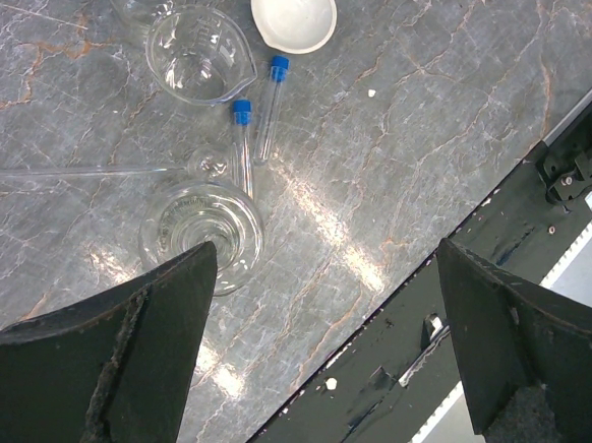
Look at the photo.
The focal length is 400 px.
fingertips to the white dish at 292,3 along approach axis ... 226 mm
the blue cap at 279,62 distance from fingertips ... 201 mm
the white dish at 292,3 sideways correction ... 27 mm to the left
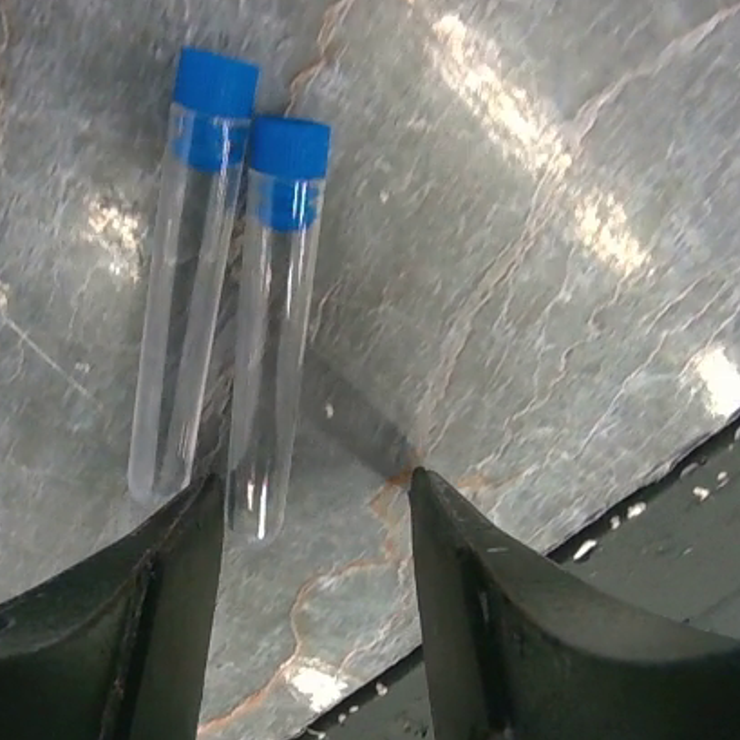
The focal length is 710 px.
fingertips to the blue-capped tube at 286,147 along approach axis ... 26 mm
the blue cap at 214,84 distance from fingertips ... 80 mm
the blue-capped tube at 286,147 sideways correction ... 4 mm to the left
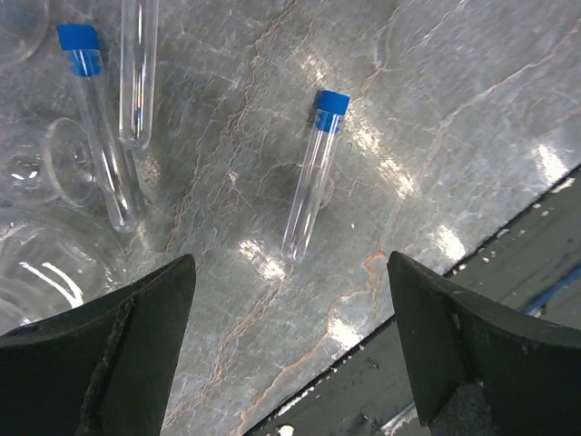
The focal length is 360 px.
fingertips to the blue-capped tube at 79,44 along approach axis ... 54 mm
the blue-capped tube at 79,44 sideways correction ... 80 mm to the left
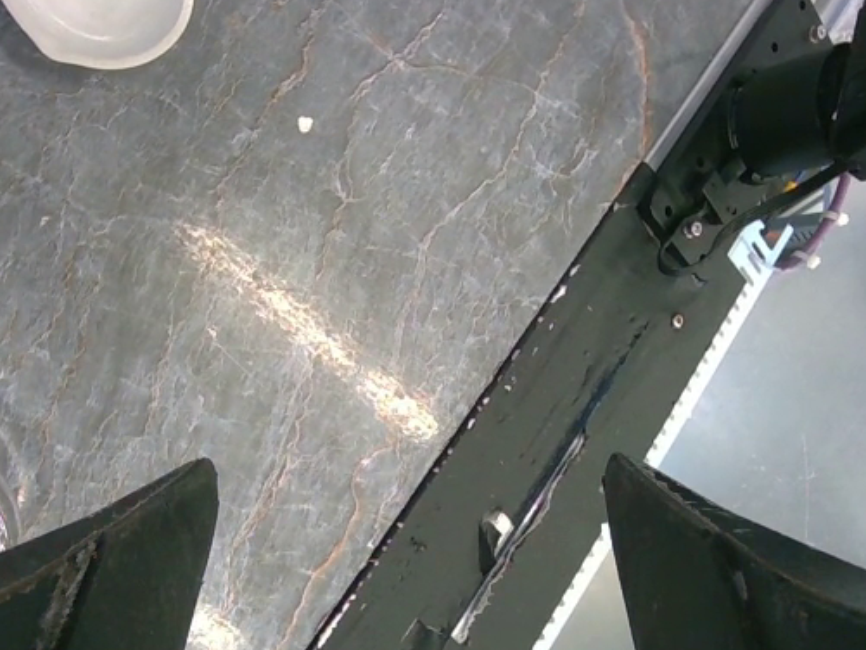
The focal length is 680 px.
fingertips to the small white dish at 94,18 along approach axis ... 173 mm
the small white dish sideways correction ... 113 mm to the left
